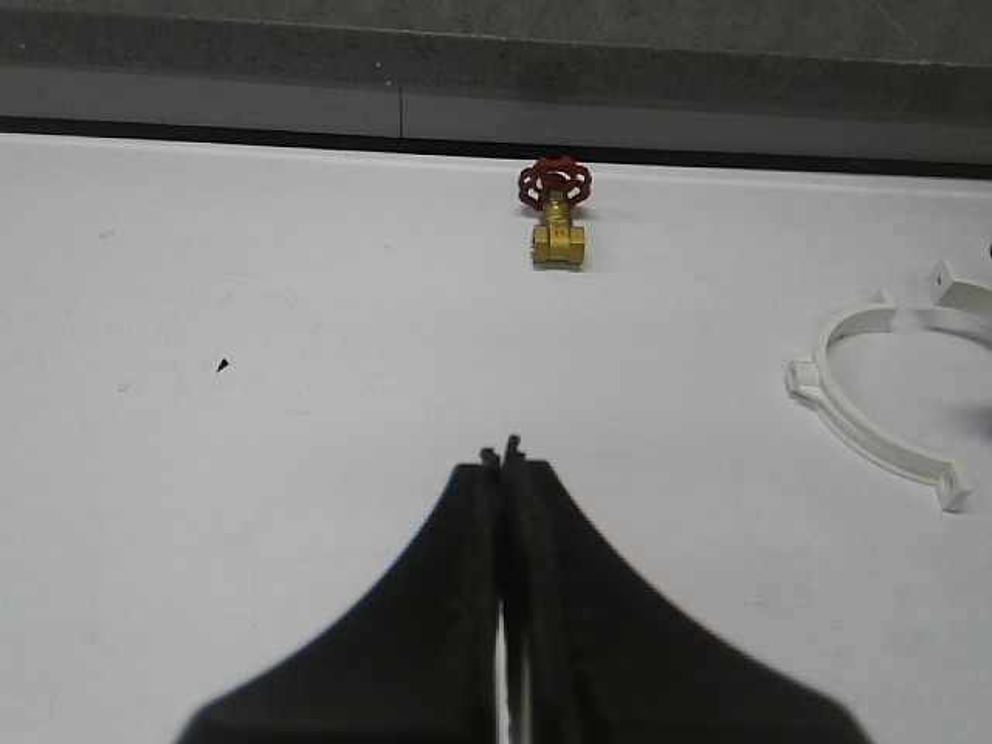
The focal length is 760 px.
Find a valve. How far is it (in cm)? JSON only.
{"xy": [552, 185], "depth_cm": 52.7}
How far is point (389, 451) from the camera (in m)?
0.397
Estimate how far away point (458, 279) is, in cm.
49.5
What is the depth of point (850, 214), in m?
0.571
